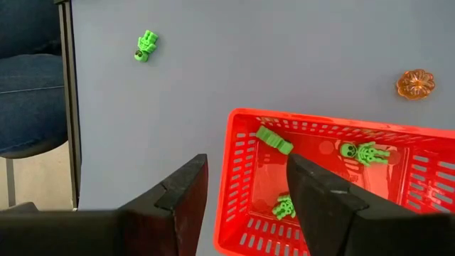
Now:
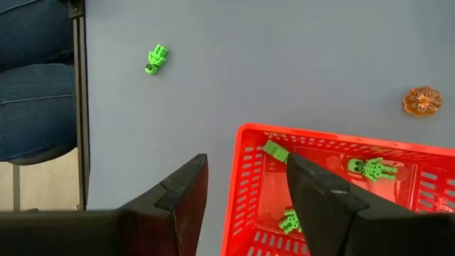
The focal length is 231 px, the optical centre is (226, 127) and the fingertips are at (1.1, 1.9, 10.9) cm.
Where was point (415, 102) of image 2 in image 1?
[408, 85]
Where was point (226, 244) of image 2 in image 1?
[219, 231]
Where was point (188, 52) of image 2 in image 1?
[179, 38]
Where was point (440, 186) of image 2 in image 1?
[431, 169]
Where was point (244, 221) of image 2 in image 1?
[237, 208]
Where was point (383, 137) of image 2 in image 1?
[376, 119]
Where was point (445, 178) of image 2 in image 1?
[436, 161]
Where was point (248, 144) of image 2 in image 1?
[240, 130]
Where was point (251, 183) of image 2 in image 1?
[244, 170]
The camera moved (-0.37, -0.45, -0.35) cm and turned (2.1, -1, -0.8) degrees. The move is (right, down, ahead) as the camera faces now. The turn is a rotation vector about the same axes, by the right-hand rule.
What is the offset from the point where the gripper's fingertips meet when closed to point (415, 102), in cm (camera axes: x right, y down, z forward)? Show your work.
Match in image 1: (408, 85)
Lens distortion: small
Without the rotation = (408, 85) rotated by (-2.1, 1, 0.8) degrees = (414, 96)
Parallax in y = 96 - 102 = -6 px, too small to triangulate
Depth ≈ 17.8 cm
Right of the camera ≈ 14.8 cm
Down from the camera ≈ -1.9 cm
Offset = (right, down, depth) - fingertips = (14.8, -1.9, 17.8) - (1.1, 1.9, 10.9) = (13.7, -3.8, 6.9) cm
Between the fingers? no
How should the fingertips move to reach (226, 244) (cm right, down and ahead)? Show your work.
Match in image 1: (219, 231)
Lens distortion: small
Without the rotation = (219, 231) rotated by (-2.1, 1, 0.8) degrees = (221, 241)
Parallax in x = 221 - 226 = -5 px, too small to triangulate
Depth ≈ 17.6 cm
Right of the camera = (x - centre x) · depth / focal length = (226 - 226) · 17.6 / 231 = 0.0 cm
Down from the camera = (y - centre y) · depth / focal length = (244 - 127) · 17.6 / 231 = 8.9 cm
Offset = (right, down, depth) - fingertips = (0.0, 8.9, 17.6) - (1.1, 1.9, 10.9) = (-1.1, 7.0, 6.7) cm
Between the fingers? no
